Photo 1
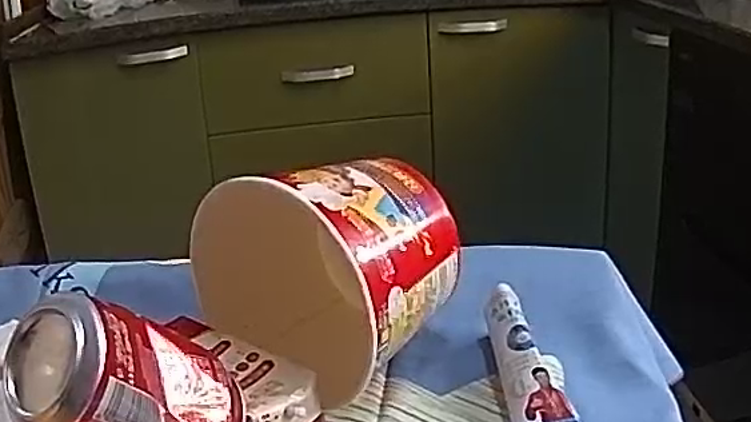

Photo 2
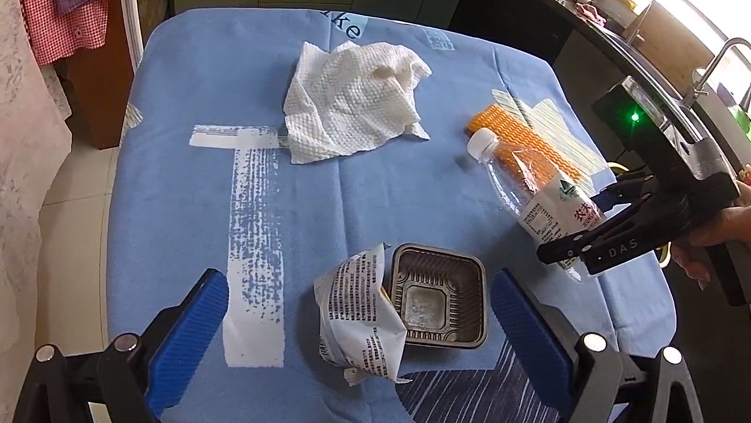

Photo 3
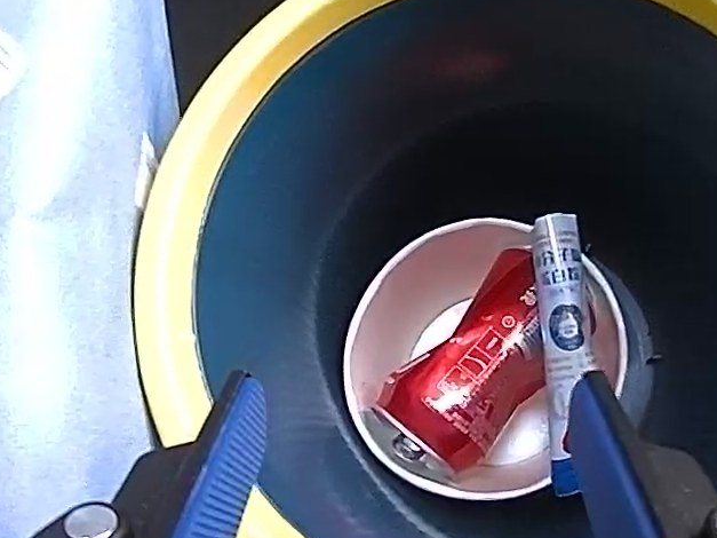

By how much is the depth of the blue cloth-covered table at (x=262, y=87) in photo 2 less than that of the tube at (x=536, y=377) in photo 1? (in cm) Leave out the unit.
11.0
